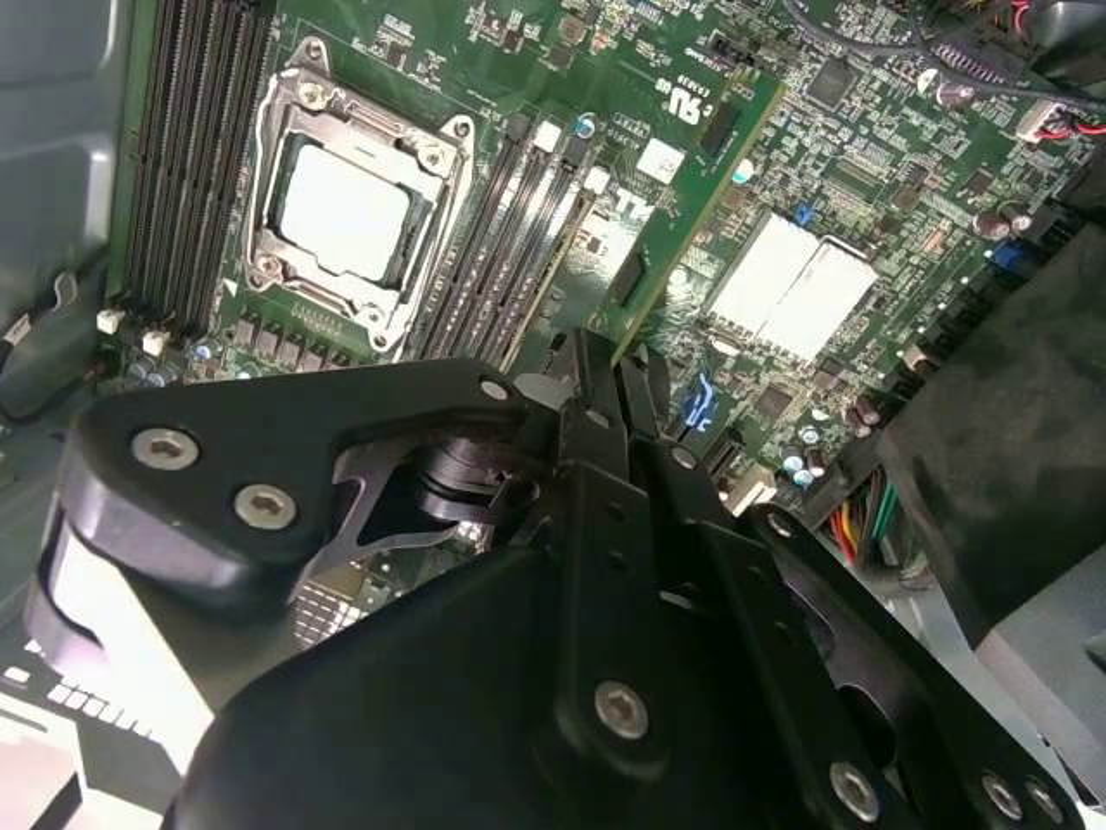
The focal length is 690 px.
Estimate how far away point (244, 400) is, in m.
0.086
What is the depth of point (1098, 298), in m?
0.188
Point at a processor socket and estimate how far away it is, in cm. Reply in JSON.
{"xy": [344, 208], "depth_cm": 25.3}
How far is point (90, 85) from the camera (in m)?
0.234
